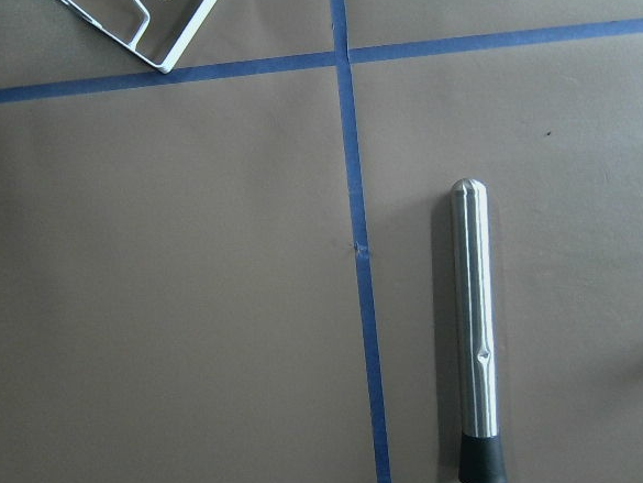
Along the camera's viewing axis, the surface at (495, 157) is 14.0 inches out.
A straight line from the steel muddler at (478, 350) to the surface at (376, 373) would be 2.9 inches long.
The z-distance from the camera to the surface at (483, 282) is 13.5 inches.
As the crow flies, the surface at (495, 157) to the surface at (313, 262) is 5.7 inches.
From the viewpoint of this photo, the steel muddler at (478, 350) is 13.4 inches away.
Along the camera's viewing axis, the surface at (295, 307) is 14.3 inches out.
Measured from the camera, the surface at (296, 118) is 14.1 inches away.
